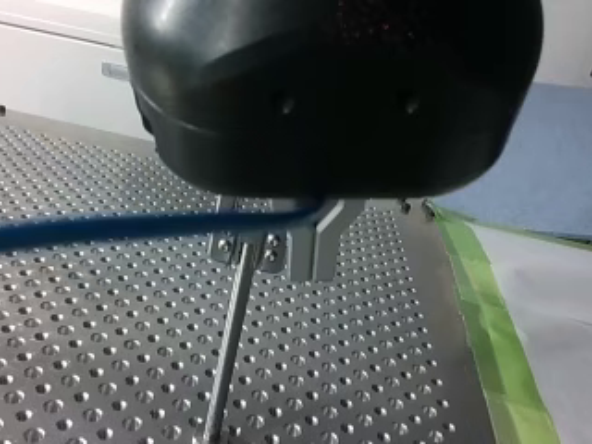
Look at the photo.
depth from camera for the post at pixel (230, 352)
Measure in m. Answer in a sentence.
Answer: In this image, the depth of the post at pixel (230, 352) is roughly 0.252 meters.
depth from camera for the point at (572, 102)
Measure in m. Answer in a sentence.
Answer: In this image, the depth of the point at (572, 102) is roughly 1.012 meters.
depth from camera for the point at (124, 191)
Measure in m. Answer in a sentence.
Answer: In this image, the depth of the point at (124, 191) is roughly 0.534 meters.
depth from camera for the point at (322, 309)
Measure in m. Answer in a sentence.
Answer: In this image, the depth of the point at (322, 309) is roughly 0.413 meters.
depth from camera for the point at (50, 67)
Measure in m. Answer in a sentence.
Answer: In this image, the depth of the point at (50, 67) is roughly 1.113 meters.
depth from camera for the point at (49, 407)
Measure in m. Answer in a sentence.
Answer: In this image, the depth of the point at (49, 407) is roughly 0.274 meters.
